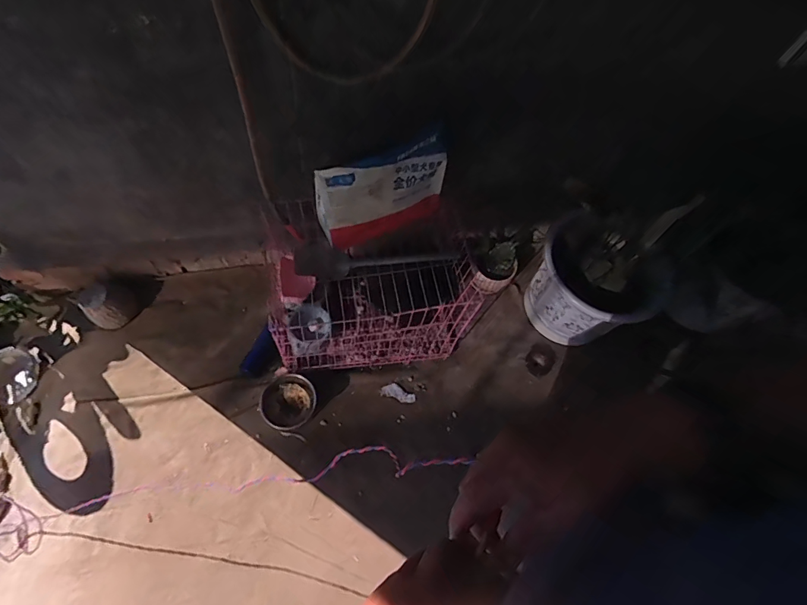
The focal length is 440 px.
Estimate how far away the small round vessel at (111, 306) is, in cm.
133.5
